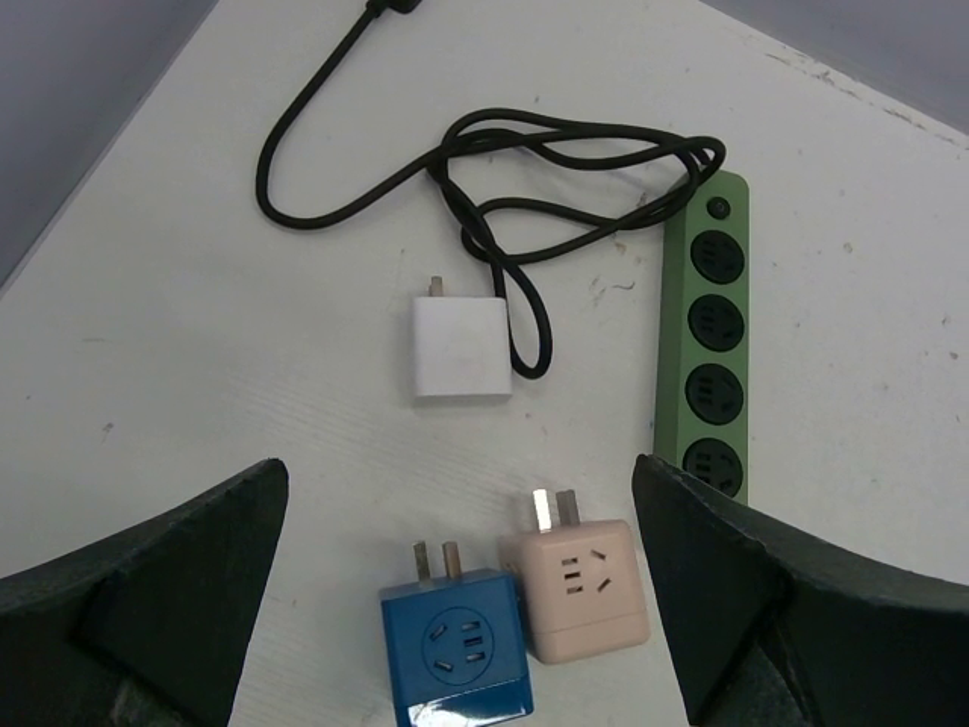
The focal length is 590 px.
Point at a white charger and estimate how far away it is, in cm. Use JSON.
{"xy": [462, 347], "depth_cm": 31.7}
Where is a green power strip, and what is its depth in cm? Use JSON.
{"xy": [704, 332], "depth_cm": 35.0}
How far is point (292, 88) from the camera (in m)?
0.37
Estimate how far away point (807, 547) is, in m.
0.09
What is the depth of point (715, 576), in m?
0.10
